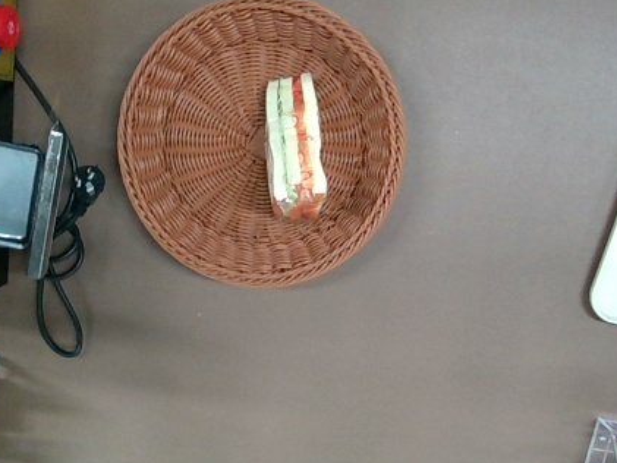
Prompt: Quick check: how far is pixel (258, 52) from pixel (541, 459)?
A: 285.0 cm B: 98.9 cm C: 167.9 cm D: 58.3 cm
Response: D

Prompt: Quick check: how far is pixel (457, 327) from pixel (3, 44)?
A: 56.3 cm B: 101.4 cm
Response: A

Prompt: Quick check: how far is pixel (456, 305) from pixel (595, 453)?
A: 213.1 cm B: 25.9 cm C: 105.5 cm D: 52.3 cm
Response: B

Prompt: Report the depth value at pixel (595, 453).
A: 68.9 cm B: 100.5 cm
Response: A

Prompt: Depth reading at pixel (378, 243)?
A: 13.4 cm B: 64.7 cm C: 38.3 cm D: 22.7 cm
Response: B

